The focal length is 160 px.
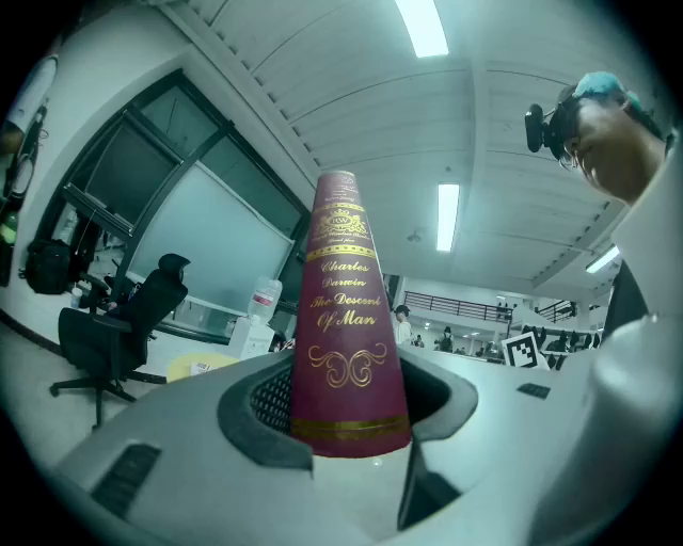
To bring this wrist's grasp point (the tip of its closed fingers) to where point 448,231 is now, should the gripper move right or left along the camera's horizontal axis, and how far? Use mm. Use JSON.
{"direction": "right", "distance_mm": 1258}

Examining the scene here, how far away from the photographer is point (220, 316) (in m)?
1.62

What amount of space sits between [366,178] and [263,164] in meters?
1.30

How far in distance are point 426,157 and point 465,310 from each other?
30.089 ft

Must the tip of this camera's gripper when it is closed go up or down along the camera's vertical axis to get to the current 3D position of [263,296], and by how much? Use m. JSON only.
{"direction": "down", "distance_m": 0.198}

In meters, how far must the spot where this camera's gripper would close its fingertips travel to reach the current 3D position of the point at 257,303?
1.57

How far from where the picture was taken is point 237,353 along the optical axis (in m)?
1.22

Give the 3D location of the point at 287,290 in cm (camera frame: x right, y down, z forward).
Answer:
(-89.5, 32.3, 253.4)

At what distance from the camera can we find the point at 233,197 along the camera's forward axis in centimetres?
148.4

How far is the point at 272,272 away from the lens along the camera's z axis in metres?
2.12

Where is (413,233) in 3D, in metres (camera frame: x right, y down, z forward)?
(1.172, -0.629, 2.534)

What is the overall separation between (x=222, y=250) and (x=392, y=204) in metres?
2.20

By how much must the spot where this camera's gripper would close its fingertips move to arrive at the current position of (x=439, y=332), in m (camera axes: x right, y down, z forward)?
(5.048, 3.191, 7.399)

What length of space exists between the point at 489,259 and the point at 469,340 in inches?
288.84

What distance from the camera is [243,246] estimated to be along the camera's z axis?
67.32 inches

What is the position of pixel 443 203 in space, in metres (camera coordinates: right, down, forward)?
(0.990, -0.668, 1.384)

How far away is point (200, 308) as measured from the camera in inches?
55.38

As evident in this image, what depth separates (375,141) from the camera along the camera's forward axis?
1377 mm

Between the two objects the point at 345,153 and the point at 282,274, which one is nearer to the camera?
the point at 345,153

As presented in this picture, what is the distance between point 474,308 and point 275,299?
996.6 cm

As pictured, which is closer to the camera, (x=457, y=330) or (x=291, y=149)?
(x=291, y=149)

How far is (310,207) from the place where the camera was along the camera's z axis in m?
2.35

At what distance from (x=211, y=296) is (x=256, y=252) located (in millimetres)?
740

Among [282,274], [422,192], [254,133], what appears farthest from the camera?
[282,274]

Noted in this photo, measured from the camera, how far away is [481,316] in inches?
277.33

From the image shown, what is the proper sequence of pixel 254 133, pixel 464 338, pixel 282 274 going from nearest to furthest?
pixel 254 133
pixel 282 274
pixel 464 338

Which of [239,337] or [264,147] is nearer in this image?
[239,337]
